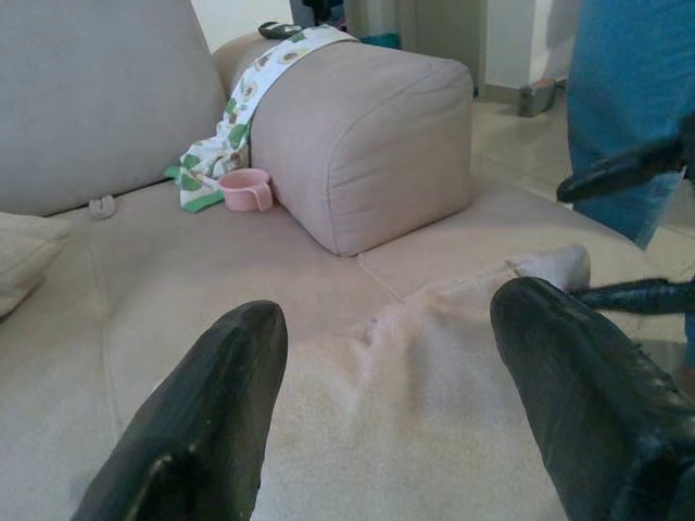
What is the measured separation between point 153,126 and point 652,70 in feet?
2.526

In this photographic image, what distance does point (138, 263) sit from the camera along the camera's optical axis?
0.567 m

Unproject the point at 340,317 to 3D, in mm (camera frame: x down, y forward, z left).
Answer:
(54, 438, 6)

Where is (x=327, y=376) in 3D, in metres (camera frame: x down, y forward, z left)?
(0.063, 0.245, 0.011)

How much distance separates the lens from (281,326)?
0.335 ft

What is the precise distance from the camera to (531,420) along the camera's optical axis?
0.292 feet

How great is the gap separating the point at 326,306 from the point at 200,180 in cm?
38.2

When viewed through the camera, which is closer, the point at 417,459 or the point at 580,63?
the point at 417,459

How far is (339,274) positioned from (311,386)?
25.8 centimetres

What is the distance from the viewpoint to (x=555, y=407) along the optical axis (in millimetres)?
76

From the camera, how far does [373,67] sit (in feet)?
1.733

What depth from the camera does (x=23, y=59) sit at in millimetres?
678

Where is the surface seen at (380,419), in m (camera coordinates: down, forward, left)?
(0.081, 0.229, -0.018)

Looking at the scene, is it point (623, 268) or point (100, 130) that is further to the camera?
point (100, 130)

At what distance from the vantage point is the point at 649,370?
62 mm

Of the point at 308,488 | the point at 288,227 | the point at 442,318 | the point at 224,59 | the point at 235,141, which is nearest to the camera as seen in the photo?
the point at 308,488

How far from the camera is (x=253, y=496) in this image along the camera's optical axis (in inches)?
3.02

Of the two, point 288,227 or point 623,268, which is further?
point 288,227

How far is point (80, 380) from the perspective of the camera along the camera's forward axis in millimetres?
411

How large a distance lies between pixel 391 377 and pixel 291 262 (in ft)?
0.994

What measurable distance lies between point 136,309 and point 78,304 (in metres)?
0.082

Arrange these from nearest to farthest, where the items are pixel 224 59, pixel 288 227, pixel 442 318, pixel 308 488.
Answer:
1. pixel 308 488
2. pixel 442 318
3. pixel 288 227
4. pixel 224 59

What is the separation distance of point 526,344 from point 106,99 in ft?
2.733
